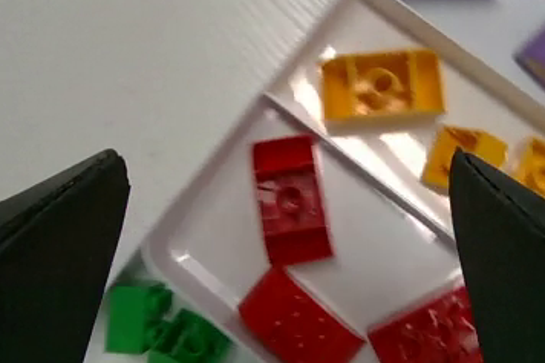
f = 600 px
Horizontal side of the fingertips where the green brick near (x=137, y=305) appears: left
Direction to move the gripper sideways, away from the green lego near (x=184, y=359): right.
